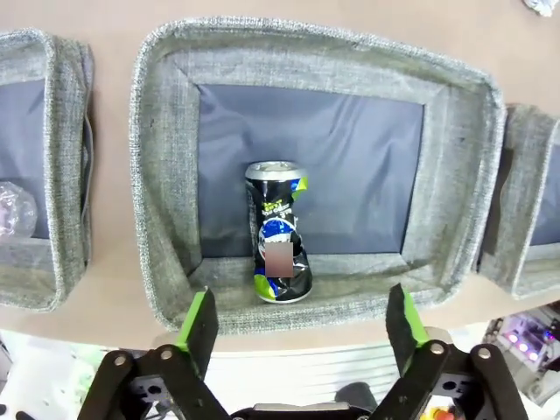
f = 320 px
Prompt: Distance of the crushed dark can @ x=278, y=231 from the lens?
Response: It's about 24.4cm away.

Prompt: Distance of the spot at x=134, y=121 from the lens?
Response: It's about 16.3cm away.

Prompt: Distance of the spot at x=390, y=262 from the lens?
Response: It's about 32.1cm away.

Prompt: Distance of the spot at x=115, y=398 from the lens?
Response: It's about 7.5cm away.

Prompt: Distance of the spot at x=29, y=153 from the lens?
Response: It's about 22.4cm away.

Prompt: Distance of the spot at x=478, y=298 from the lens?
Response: It's about 39.1cm away.

